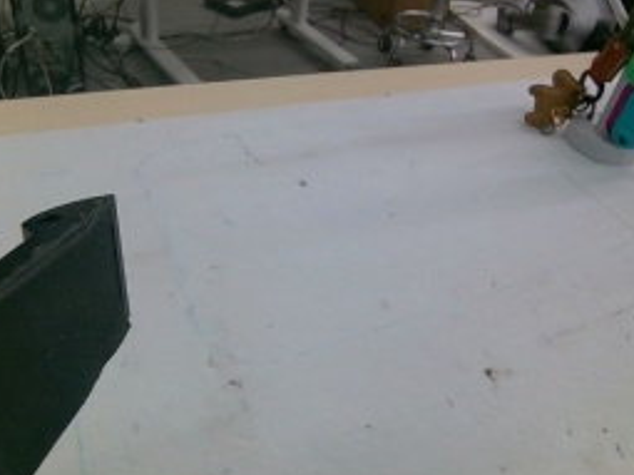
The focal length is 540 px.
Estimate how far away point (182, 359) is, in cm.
22.4
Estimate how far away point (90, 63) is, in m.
1.649
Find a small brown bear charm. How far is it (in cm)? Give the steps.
Location: (558, 98)
Endpoints: (528, 123), (574, 78)
Apparent size = sqrt((574 - 528)**2 + (123 - 78)**2) = 64 px
Physical size ~ 5.0 cm
Distance from the camera = focal length * physical size / apparent size = 540 * 5.0 / 64 = 42.2 cm
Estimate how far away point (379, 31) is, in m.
2.273
